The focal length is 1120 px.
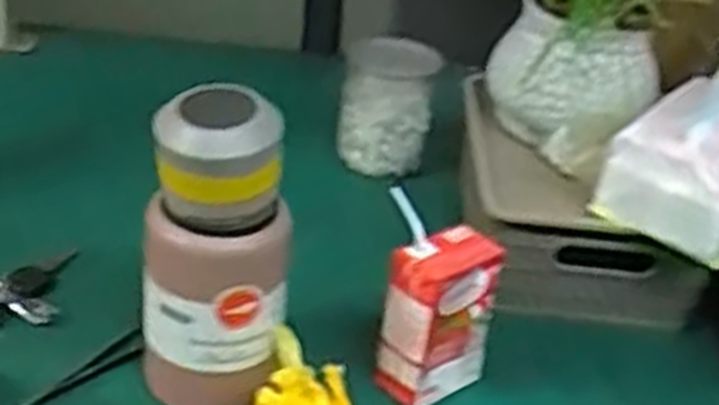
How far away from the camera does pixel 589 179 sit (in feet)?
2.775

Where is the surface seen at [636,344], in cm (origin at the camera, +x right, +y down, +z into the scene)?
(20.3, 10.5, 83.7)

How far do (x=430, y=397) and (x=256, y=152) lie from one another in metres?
0.227

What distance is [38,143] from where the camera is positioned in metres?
0.937

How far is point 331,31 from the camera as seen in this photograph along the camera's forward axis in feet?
4.211

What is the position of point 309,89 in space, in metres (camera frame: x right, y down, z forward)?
(-0.046, -0.102, 1.026)

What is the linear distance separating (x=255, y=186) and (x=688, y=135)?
1.027 feet

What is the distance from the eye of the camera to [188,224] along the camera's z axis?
64.7cm

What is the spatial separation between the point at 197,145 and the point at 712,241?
0.361 m

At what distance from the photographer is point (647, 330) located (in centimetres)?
84.9

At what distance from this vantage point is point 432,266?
70.0 cm

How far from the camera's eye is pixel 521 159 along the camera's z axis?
0.936 m

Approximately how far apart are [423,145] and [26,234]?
0.360 meters

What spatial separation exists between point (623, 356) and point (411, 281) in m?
0.208

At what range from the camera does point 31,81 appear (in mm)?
1018

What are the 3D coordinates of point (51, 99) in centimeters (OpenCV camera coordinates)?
(-27.2, -9.1, 98.1)

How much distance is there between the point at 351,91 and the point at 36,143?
10.88 inches

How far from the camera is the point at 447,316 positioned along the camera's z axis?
73.2 centimetres
